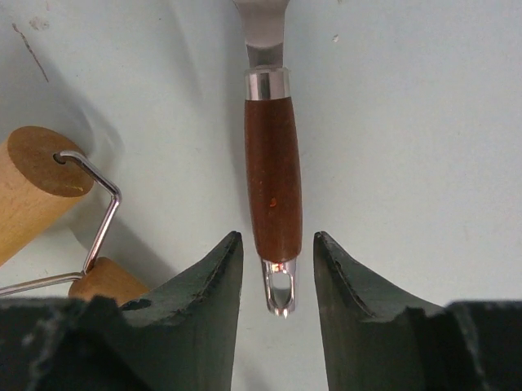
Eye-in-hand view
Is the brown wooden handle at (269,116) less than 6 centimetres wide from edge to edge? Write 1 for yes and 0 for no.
1
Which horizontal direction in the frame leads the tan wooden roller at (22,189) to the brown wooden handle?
Right.
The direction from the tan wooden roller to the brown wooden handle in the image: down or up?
Up.
